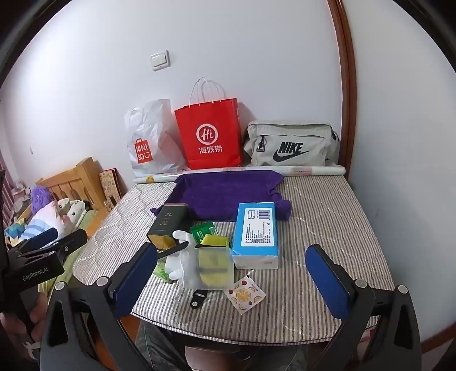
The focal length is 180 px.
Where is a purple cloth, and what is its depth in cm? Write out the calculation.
Position in the image: (225, 194)
Edges: (167, 197), (281, 195)
Size in pixels = √((281 - 167)² + (197 - 195)²) = 114 px
Physical size ≈ 35.0 cm
Depth = focal length × physical size / size in pixels = 180 × 35.0 / 114 = 55.3 cm
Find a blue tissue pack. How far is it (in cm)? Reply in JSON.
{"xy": [256, 235], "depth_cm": 34.8}
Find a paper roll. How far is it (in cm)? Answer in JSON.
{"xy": [311, 171], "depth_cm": 58.9}
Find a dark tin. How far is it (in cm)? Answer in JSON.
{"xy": [169, 225], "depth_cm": 39.5}
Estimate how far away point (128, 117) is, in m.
0.599
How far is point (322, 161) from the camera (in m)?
0.601
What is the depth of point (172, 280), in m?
0.339
